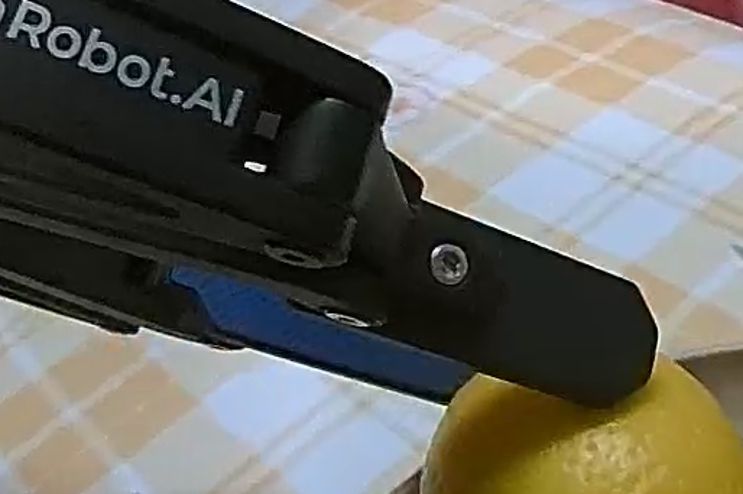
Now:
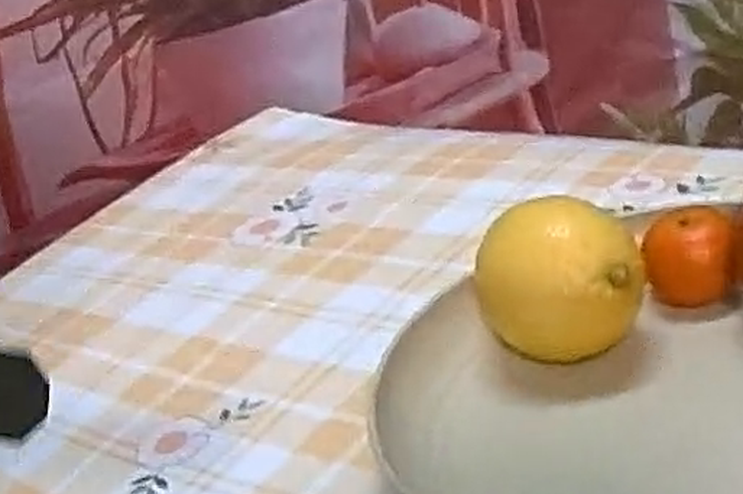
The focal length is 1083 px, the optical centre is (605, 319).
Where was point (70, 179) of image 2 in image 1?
out of view
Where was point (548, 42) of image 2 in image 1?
out of view
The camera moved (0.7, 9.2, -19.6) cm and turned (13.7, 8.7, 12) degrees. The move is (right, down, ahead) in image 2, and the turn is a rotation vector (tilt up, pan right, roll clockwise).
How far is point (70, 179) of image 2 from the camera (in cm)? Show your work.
In image 1: out of view, so can't triangulate
Depth ≈ 69.5 cm
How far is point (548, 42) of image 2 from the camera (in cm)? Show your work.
In image 1: out of view, so can't triangulate
Depth ≈ 83.4 cm
